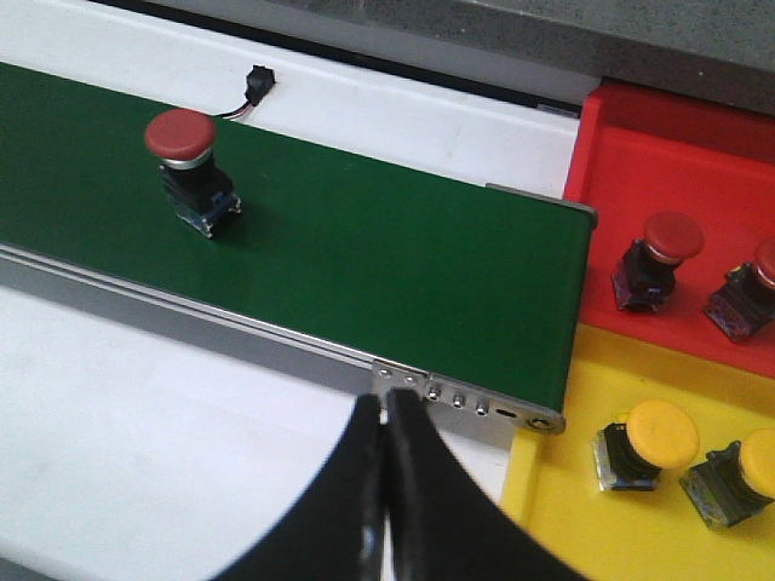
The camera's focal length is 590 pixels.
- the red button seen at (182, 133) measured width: 0.038 m
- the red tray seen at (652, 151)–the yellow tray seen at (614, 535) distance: 0.328 m
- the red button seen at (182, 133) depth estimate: 0.333 m
